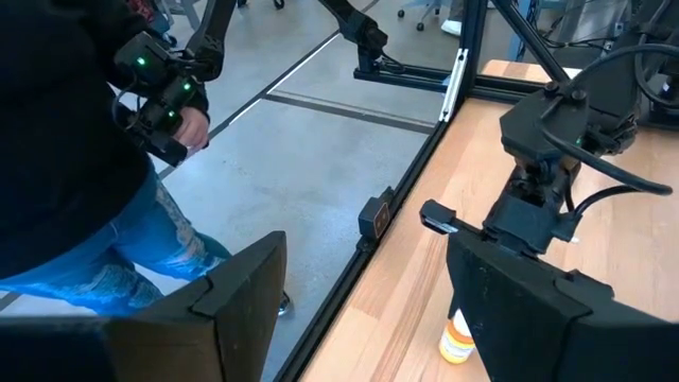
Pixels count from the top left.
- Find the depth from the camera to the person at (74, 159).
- 49.5 cm
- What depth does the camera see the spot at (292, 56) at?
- 304.9 cm
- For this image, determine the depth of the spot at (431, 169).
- 62.8 cm
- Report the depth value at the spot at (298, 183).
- 189.3 cm
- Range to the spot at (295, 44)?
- 324.3 cm
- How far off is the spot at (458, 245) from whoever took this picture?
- 9.8 cm
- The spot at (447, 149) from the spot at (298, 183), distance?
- 130.4 cm
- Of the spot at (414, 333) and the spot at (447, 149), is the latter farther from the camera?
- yep
